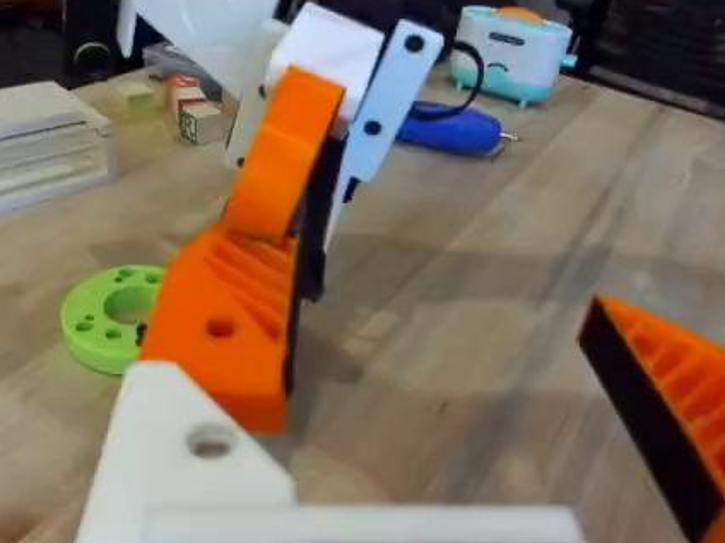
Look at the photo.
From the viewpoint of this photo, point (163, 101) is 67.0 cm away.
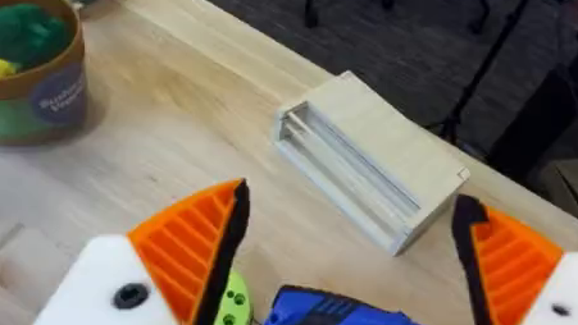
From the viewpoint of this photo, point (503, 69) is 219.0 cm away.
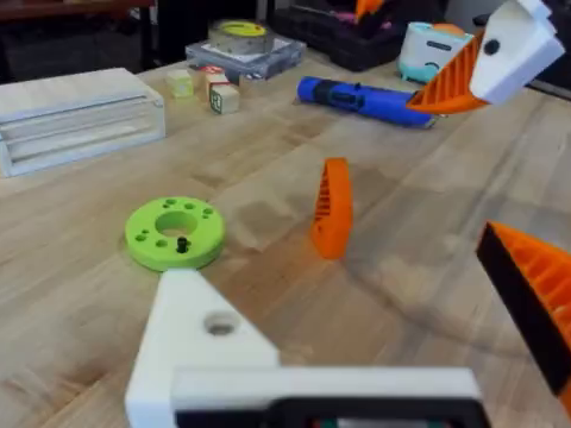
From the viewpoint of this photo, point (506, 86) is 28.6 cm away.
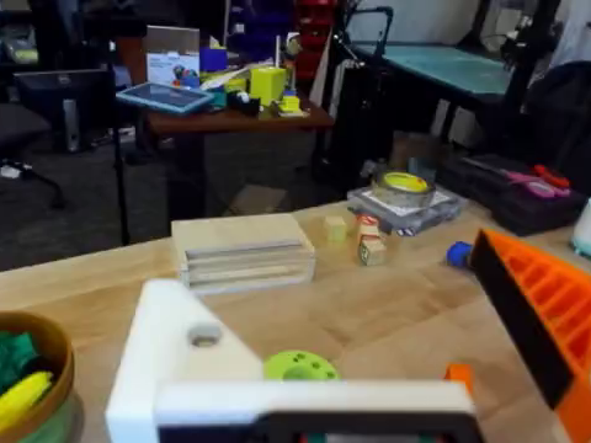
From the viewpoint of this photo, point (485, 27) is 294.5 cm away.
